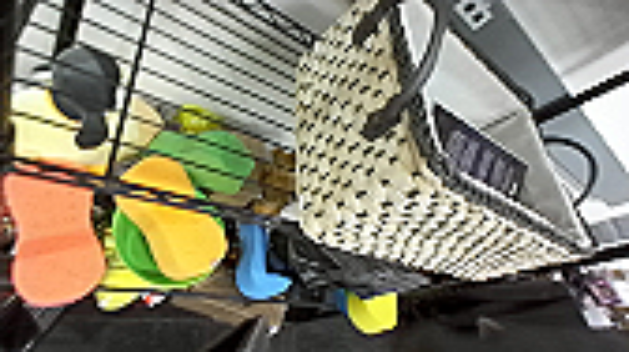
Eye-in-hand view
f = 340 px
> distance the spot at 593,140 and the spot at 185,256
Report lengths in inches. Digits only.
42.3
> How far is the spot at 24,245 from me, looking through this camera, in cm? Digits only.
46.6
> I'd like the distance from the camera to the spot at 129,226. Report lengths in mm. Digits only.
602
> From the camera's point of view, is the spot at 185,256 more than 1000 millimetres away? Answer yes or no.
no
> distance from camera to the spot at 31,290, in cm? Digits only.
46.8
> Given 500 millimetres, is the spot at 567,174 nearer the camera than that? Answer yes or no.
no
